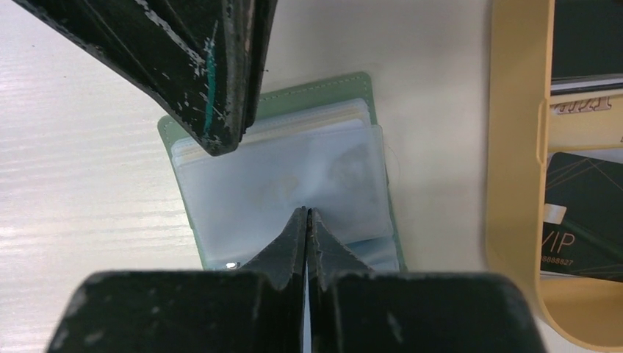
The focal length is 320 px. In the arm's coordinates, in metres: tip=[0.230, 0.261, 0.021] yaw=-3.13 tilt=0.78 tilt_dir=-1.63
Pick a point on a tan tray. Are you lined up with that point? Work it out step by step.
Tan tray: pixel (576, 303)
Where the gripper would land if it went straight down: (305, 207)
Offset right in the image ≈ 0.139 m
Offset up in the image ≈ -0.050 m
Image right, in the arm's axes = (cos(yaw), sin(yaw)) = (cos(-3.13), sin(-3.13)) = (-1.000, -0.012)
Image up, in the arm's axes = (-sin(yaw), cos(yaw)) = (0.012, -1.000)
Move = offset right · image right + offset up · image up = 0.139 · (-1.000, -0.012) + (-0.050) · (0.012, -1.000) = (-0.140, 0.048) m
New position = tip + move = (0.230, 0.261) + (-0.140, 0.048) = (0.090, 0.309) m
Distance to move = √((-0.140)² + 0.048²) = 0.148 m
Lined up (within 0.02 m)? 0.148 ≥ 0.02, so no
